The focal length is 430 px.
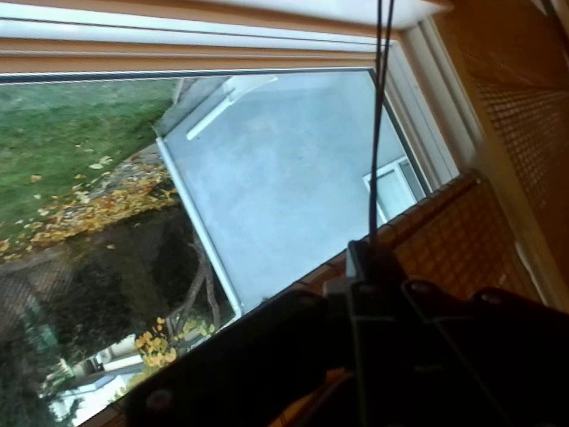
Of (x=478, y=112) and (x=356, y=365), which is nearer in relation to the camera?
(x=356, y=365)

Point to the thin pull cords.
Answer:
(379, 89)

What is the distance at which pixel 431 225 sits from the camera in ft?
2.03

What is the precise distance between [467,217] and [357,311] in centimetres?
68.0

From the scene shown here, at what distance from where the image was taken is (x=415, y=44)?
866 mm

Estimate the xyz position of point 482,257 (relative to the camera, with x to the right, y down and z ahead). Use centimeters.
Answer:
(33.4, 7.4, 72.6)

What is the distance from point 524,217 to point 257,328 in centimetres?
89.9

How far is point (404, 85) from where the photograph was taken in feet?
2.90

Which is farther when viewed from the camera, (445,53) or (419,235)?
(445,53)

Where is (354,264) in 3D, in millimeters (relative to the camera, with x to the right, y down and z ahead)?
(25, 18, 152)

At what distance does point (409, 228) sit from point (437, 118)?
38.6 centimetres

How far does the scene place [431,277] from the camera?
57.3 cm

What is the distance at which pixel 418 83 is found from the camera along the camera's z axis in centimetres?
87.3

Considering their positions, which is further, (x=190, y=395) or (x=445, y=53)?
(x=445, y=53)

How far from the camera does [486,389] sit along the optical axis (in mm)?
80

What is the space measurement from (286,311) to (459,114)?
0.85m

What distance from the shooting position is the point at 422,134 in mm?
894

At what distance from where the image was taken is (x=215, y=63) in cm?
59.0
